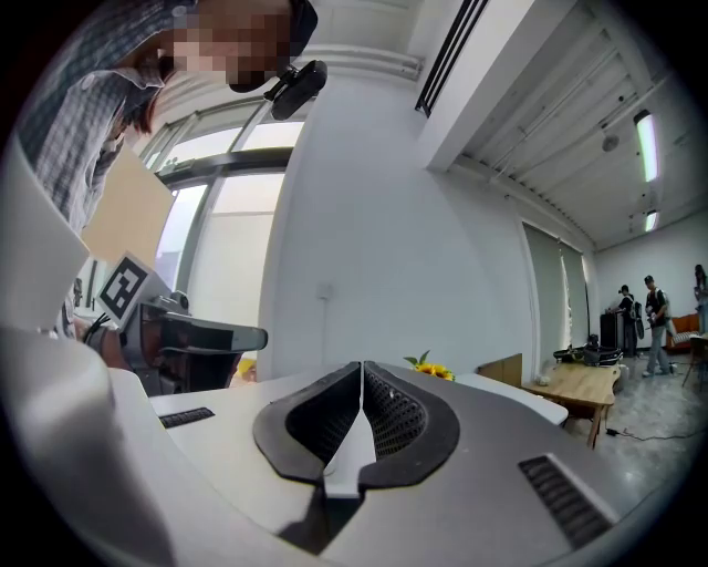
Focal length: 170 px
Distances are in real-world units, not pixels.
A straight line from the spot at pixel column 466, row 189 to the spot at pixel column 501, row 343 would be 1451 millimetres long.
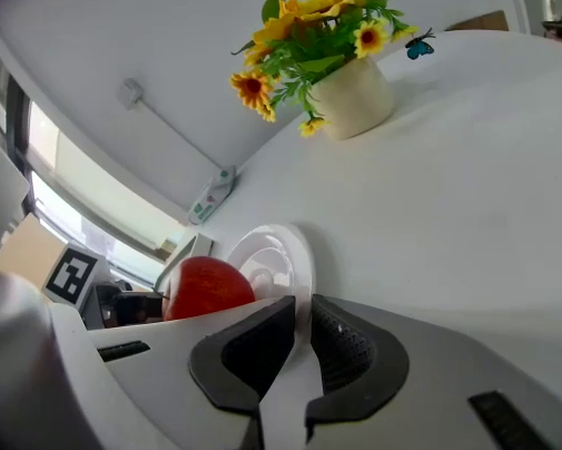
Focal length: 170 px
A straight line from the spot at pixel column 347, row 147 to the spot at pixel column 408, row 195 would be 108 millimetres long.
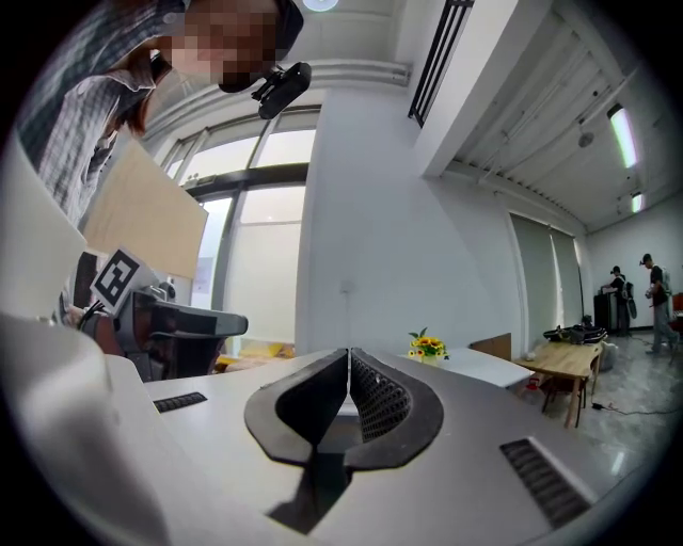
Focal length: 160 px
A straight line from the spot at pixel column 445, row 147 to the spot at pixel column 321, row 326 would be 1882 millimetres long.
